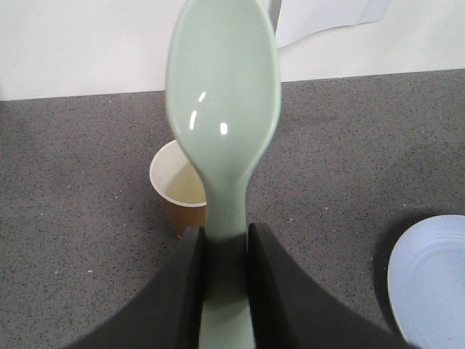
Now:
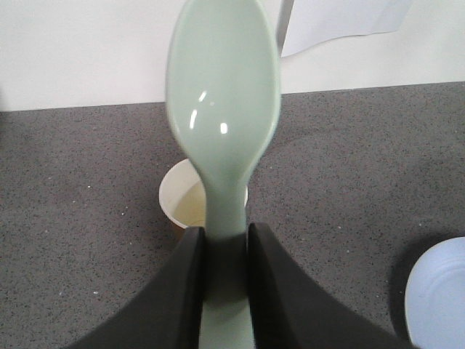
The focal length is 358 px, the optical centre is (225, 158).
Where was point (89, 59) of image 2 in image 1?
[83, 49]
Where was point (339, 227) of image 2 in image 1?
[326, 208]
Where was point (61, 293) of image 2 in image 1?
[57, 272]
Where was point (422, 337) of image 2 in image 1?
[404, 310]
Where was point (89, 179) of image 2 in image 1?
[84, 164]
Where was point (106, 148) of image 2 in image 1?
[100, 135]
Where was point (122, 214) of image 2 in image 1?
[116, 197]
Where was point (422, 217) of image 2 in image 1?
[406, 198]
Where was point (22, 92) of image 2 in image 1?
[17, 82]
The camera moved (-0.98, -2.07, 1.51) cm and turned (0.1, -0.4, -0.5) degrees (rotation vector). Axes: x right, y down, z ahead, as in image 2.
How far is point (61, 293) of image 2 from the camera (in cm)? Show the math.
In image 1: (57, 272)
Lens distortion: small
Corrected for the turn = (57, 272) rotated by (-0.1, 0.4, 0.5) degrees = (59, 271)
Shift in y = 271 - 293 = -22 px
Pixels from centre = 271 - 158 = 113 px
Depth = (focal length · move down - pixels from centre · move ahead) / shift = (358 · (-2.07) - 113 · 1.51) / (-22) = (-741.06 - 170.63) / (-22) = -911.69 / (-22) = 41.4 cm
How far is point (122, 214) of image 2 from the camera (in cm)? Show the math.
In image 1: (116, 197)
Lens distortion: small
Corrected for the turn = (116, 197) rotated by (-0.1, 0.4, 0.5) degrees = (118, 197)
Shift in y = 197 - 214 = -17 px
Pixels from centre = 197 - 158 = 39 px
Depth = (focal length · move down - pixels from centre · move ahead) / shift = (358 · (-2.07) - 39 · 1.51) / (-17) = (-741.06 - 58.89) / (-17) = -799.95 / (-17) = 47.1 cm
